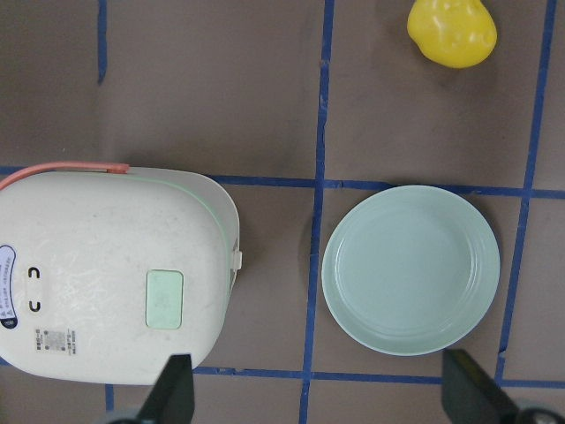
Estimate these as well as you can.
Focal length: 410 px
object width the green plate: 20.4 centimetres.
estimated depth of the green plate: 48.3 centimetres.
